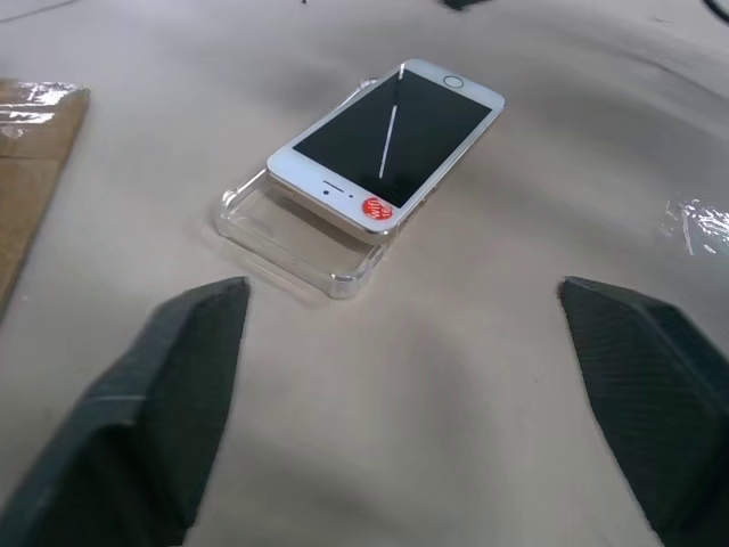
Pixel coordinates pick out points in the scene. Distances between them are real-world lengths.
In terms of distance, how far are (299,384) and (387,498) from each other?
0.118 ft

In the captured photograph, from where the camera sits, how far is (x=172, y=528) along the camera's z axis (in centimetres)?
6.6

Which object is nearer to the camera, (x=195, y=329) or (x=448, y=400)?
(x=195, y=329)

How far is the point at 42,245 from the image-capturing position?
5.45 inches

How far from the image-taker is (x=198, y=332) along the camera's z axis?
0.072 m

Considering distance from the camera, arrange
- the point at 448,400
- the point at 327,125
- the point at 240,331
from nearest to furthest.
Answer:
the point at 240,331 < the point at 448,400 < the point at 327,125

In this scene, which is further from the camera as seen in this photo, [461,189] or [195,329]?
[461,189]

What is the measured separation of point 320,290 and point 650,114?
22.4cm

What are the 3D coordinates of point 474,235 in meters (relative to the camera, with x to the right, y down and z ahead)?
(0.041, -0.015, 0.168)

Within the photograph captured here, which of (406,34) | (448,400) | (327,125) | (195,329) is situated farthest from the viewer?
(406,34)

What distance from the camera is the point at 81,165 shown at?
160mm

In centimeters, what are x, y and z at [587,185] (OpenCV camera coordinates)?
(9.8, -4.0, 19.7)

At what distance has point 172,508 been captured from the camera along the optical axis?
2.53 inches

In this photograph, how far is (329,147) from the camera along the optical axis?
172 millimetres

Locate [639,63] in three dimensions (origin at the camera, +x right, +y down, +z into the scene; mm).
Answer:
(177, -137, 285)

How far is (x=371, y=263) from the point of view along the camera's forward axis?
151 millimetres

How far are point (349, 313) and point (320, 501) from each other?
0.055 meters

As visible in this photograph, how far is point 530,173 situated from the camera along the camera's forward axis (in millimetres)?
197

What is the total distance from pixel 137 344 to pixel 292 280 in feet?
0.251

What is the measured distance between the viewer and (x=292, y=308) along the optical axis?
0.136m

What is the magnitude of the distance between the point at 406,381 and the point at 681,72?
0.982 ft

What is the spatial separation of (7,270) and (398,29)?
225 millimetres

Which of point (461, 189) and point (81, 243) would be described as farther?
point (461, 189)
